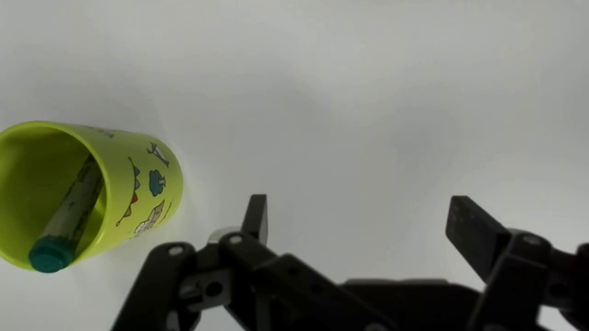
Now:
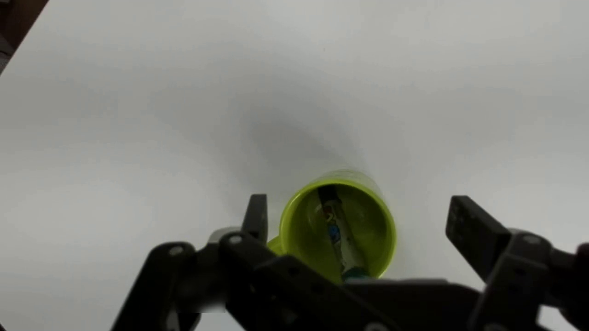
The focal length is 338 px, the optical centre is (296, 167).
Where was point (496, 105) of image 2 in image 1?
[303, 67]
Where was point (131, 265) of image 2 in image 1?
out of view
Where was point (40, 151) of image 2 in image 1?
out of view
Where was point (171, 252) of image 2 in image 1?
on the gripper
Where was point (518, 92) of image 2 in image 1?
[325, 54]
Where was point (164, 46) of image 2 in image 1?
out of view
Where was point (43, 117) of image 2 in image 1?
out of view
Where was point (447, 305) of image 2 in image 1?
on the gripper
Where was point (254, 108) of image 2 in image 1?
[37, 52]
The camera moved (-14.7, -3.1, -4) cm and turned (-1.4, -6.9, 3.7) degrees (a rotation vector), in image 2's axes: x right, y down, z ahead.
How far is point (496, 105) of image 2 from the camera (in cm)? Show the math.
Match in image 1: (303, 67)
Lens distortion: small
Corrected for the turn = (303, 67) rotated by (1.4, 6.9, -3.7) degrees = (337, 55)
Shift in x = 337 - 496 = -159 px
Pixels from centre = 337 - 296 = 41 px
Depth = (focal length * move right - pixels from centre * move ahead) / shift = (338 * (-14.7) - 41 * (-4)) / (-159) = (-4968.6 - (-164)) / (-159) = -4804.6 / (-159) = 30.2 cm
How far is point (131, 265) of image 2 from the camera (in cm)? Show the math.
Match in image 1: out of view, so can't triangulate
Depth: about 40.2 cm
